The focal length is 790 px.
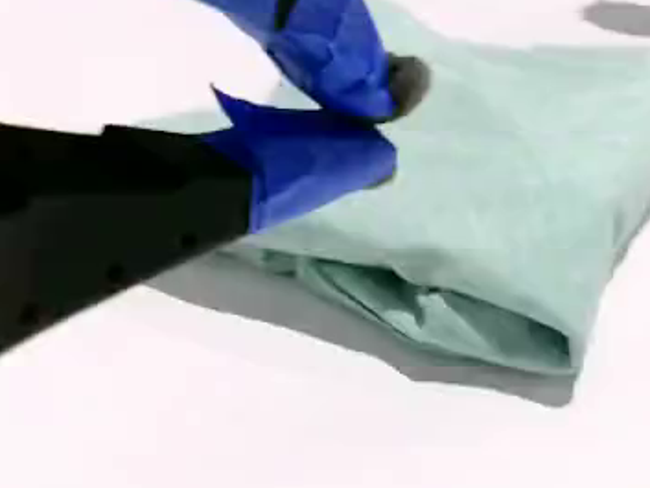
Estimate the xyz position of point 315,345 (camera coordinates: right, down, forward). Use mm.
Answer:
(-2, 26, 196)

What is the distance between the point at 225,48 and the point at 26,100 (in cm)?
8.1

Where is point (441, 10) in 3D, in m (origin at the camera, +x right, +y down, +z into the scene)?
(0.057, -0.129, 0.382)

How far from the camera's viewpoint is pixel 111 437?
18.2 centimetres

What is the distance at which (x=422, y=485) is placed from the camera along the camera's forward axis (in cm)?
16.1

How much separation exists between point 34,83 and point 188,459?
224mm

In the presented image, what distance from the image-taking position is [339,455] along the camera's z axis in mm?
169

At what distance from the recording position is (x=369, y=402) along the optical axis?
0.587 ft

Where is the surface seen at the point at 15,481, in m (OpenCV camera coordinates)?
(-0.058, 0.050, 0.176)

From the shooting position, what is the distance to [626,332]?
0.186m

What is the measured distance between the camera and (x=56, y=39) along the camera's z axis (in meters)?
0.383

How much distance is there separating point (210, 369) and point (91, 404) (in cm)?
2.5

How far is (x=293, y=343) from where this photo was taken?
19.7cm

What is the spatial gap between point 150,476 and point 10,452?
30 mm

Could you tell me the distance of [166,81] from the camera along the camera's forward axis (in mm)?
332

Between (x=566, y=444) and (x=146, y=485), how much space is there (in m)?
0.083

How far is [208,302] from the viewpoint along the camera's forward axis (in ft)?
0.703

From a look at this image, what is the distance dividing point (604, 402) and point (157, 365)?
0.102 metres
